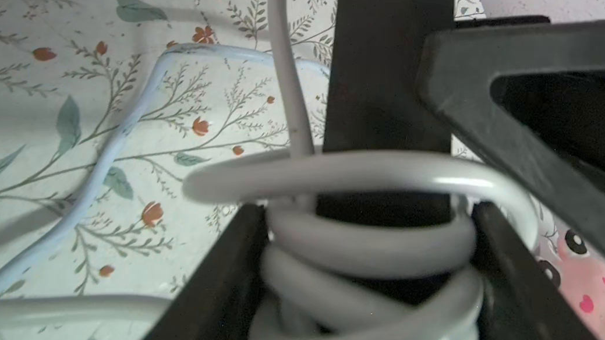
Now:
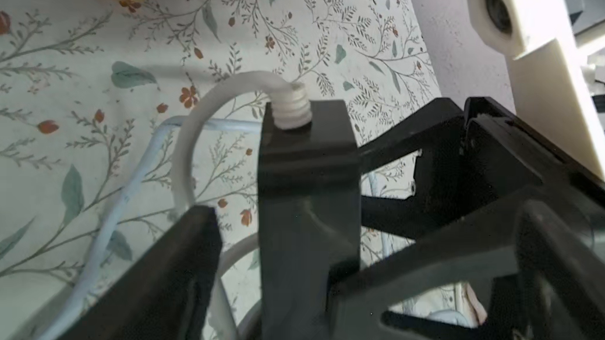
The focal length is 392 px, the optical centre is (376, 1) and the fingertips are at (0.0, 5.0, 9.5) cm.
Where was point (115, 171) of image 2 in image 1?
[116, 105]
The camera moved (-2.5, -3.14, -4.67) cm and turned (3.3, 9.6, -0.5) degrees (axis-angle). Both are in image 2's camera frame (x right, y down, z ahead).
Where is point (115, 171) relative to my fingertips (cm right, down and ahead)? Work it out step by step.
In image 1: (116, 105)
Lens distortion: small
With the camera's turn undone = (116, 105) rotated by (-3.3, -9.6, 0.5) degrees = (1, 144)
Shift in x = 1 − 115 = -114 px
Pixels from centre = 1 − 376 = -375 px
Depth = (focal length × move right − pixels from centre × move ahead) / shift = (392 × (-2.5) − (-375) × (-4.67)) / (-114) = (-980 − 1751.25) / (-114) = -2731.25 / (-114) = 24.0 cm
Right of the camera ≈ -16.0 cm
Down from the camera ≈ 9.7 cm
From the fingertips = (right, down, depth) − fingertips = (-16.0, 9.7, 24.0) − (0.0, 5.0, 9.5) = (-16.0, 4.7, 14.5) cm
Would the fingertips close on that exact spot? no
